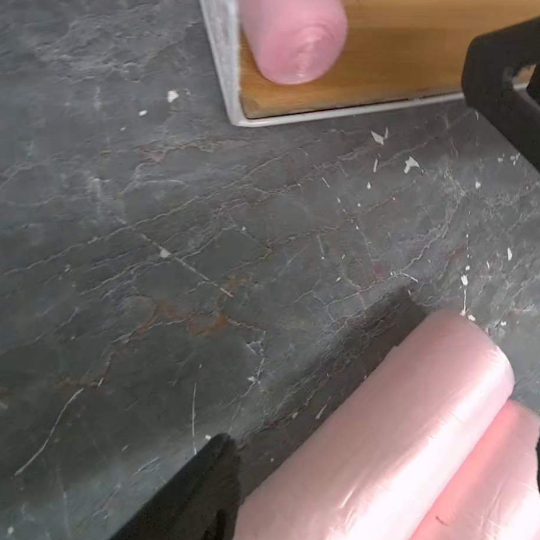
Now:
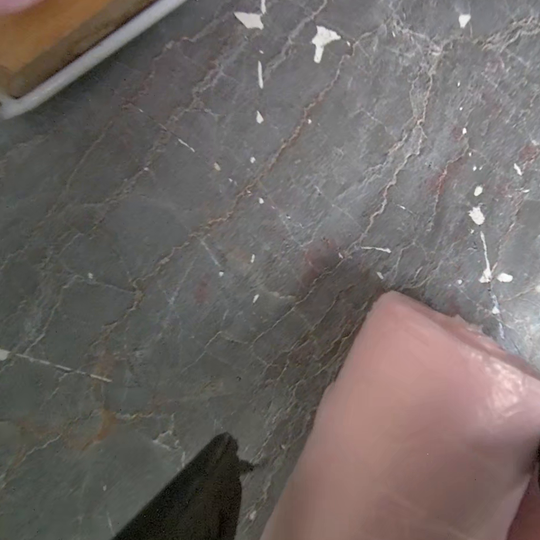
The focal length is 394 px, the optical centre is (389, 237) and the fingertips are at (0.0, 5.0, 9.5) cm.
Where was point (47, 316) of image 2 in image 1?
[206, 242]
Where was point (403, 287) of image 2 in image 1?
[419, 303]
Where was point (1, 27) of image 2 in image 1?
[262, 84]
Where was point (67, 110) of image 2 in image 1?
[265, 135]
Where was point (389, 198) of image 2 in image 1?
[423, 253]
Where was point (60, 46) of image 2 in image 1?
[287, 107]
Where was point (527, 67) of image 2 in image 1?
[500, 218]
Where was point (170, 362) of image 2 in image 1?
[275, 298]
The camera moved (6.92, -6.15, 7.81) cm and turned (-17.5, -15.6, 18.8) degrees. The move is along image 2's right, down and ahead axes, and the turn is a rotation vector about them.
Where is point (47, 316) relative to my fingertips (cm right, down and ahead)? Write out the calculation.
In image 1: (206, 242)
Lens distortion: small
Without the rotation = (206, 242) rotated by (17.5, 15.6, -18.8) degrees = (312, 164)
Disparity in x = 312 − 47 = 265 px
Pixels from centre = 312 − 389 = -77 px
Depth = (focal length × move right − pixels from centre × move ahead) ÷ disparity = (394 × 6.92 − (-77) × 7.81) ÷ 265 = (2726.48 − (-601.37)) ÷ 265 = 3327.85 ÷ 265 = 12.6 cm
Right of the camera = (x − centre x) × depth ÷ focal length = (47 − 389) × 12.6 ÷ 394 = -10.9 cm
Down from the camera = (y − centre y) × depth ÷ focal length = (316 − 237) × 12.6 ÷ 394 = 2.5 cm
Offset = (right, down, depth) − fingertips = (-10.9, 2.5, 12.6) − (0.0, 5.0, 9.5) = (-10.9, -2.5, 3.1) cm
Would closing now pinch that exact spot? no
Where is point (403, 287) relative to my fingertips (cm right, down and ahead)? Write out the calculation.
In image 1: (419, 303)
Lens distortion: small
Without the rotation = (419, 303) rotated by (17.5, 15.6, -18.8) degrees = (532, 151)
Disparity in y = 151 − 287 = -136 px
Pixels from centre = 151 − 237 = -86 px
Depth = (focal length × move down − pixels from centre × move ahead) ÷ disparity = (394 × (-6.15) − (-86) × 7.81) ÷ (-136) = (-2423.1 − (-671.66)) ÷ (-136) = -1751.44 ÷ (-136) = 12.9 cm
Right of the camera = (x − centre x) × depth ÷ focal length = (403 − 389) × 12.9 ÷ 394 = 0.5 cm
Down from the camera = (y − centre y) × depth ÷ focal length = (287 − 237) × 12.9 ÷ 394 = 1.6 cm
Offset = (right, down, depth) − fingertips = (0.5, 1.6, 12.9) − (0.0, 5.0, 9.5) = (0.5, -3.4, 3.4) cm
Would closing now pinch that exact spot? no
